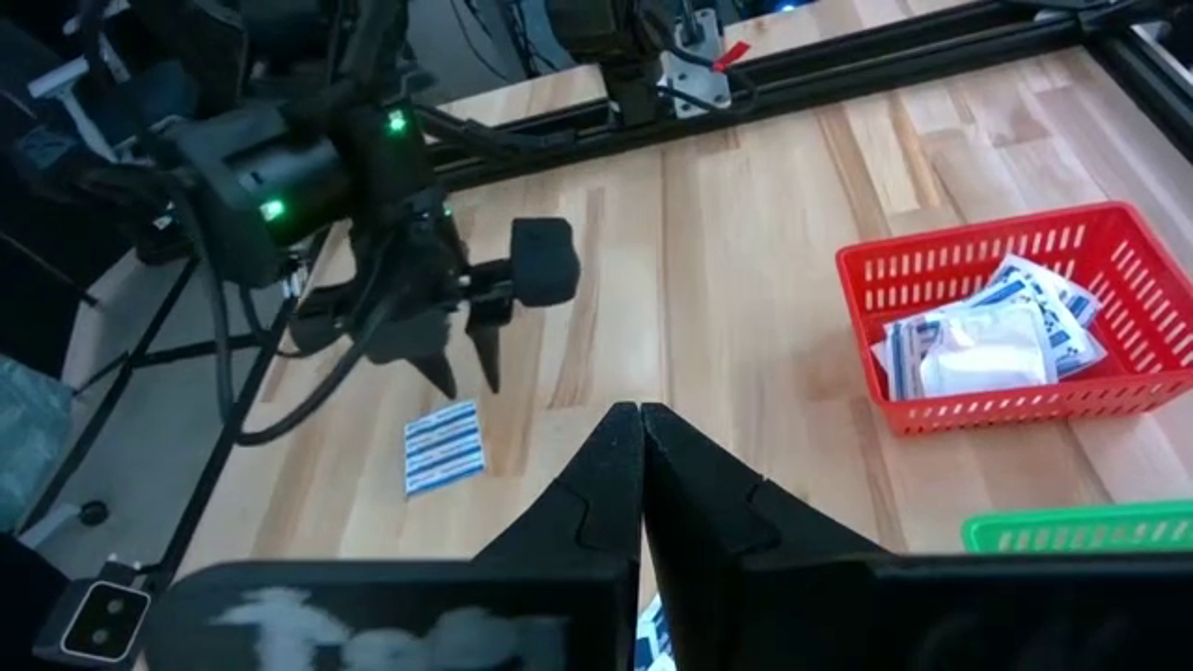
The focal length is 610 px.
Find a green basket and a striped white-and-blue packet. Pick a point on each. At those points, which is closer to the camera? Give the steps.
Green basket: pixel (1132, 528), depth ≈ 24.6 cm
Striped white-and-blue packet: pixel (444, 450), depth ≈ 43.8 cm
Compare the depths: 24.6 < 43.8
Closer to the camera: green basket
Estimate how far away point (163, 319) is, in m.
2.30
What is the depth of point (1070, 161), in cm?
42.2
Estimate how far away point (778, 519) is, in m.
0.07
